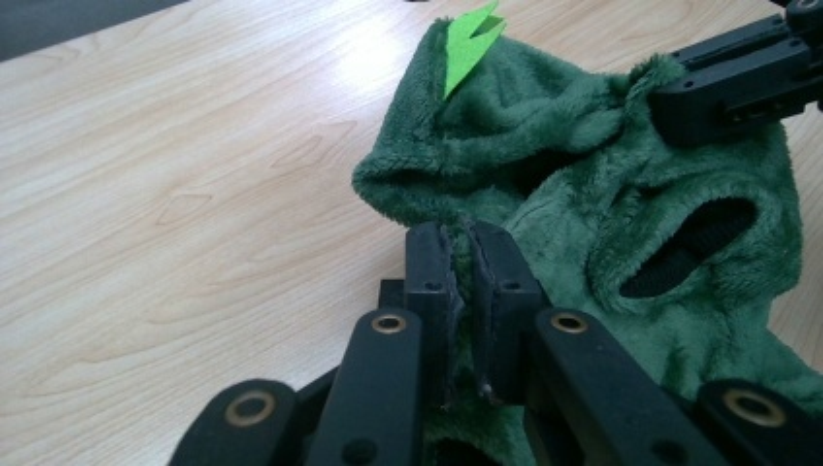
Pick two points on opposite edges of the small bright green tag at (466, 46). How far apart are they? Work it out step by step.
True size ≈ 1.3 cm
Edges: (449, 31), (480, 58)
Size in pixels = sqrt((480 - 449)^2 + (58 - 31)^2) = 41 px
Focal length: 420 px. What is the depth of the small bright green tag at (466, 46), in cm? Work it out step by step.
Depth = focal length * true size / size in pixels = 420 * 1.3 / 41 = 13.3 cm
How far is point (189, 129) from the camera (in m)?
0.264
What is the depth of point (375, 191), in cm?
12.7
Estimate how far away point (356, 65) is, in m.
0.303
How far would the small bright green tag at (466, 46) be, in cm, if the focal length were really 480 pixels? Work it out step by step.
Depth = focal length * true size / size in pixels = 480 * 1.3 / 41 = 15.2 cm
